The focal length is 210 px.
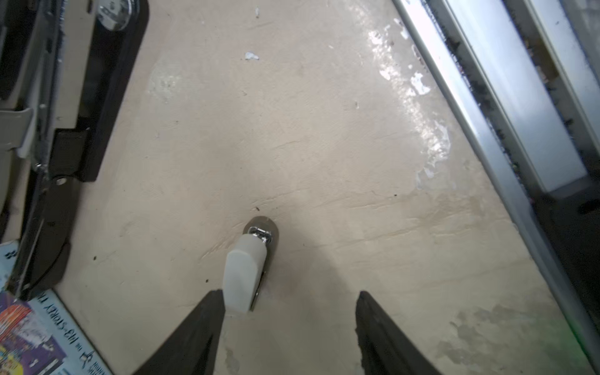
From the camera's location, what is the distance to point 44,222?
0.580 ft

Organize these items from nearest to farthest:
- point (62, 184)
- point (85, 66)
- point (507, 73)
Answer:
1. point (507, 73)
2. point (85, 66)
3. point (62, 184)

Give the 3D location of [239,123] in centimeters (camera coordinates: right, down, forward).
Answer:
(-3.5, -3.8, 15.1)

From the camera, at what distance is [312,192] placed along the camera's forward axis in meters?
0.15

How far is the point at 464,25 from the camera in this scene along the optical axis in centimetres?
11.6

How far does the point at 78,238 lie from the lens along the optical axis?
8.16 inches

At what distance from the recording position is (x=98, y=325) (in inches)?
9.08

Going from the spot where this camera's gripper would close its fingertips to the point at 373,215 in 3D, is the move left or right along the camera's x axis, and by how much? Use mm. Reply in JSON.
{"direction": "right", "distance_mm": 61}

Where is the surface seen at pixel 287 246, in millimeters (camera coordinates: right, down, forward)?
(-1, 48, 166)

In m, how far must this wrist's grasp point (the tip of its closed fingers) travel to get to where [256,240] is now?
0.05

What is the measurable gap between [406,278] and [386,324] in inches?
3.99

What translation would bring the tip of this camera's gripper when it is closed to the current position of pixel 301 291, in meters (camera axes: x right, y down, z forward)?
(0.012, 0.035, 0.079)

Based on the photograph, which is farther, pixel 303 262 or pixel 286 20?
pixel 303 262

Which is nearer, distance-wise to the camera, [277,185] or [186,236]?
[277,185]

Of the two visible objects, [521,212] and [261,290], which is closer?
[521,212]

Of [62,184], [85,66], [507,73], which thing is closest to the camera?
[507,73]

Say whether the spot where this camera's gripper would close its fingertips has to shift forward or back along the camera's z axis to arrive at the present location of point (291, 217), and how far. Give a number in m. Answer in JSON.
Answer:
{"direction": "forward", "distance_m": 0.066}

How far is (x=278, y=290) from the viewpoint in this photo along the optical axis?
177mm

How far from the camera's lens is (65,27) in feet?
0.42

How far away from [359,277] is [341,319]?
0.134ft

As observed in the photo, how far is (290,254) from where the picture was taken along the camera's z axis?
16.7cm

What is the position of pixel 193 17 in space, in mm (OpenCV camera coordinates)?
(-63, -103, 141)

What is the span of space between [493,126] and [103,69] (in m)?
0.26

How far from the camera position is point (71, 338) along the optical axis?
226 millimetres

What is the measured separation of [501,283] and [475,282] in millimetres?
15

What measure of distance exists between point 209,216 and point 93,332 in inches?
8.30

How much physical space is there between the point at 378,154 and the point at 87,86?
0.21 metres
